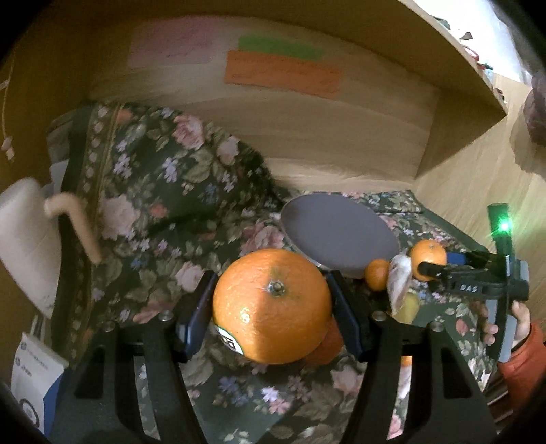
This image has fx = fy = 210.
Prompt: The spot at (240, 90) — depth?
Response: 0.302 meters

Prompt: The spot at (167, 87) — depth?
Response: 0.265 meters

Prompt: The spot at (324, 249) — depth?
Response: 0.282 meters

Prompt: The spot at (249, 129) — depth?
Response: 0.348 meters

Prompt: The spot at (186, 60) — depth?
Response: 0.246 meters

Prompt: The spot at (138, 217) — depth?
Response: 0.215 meters

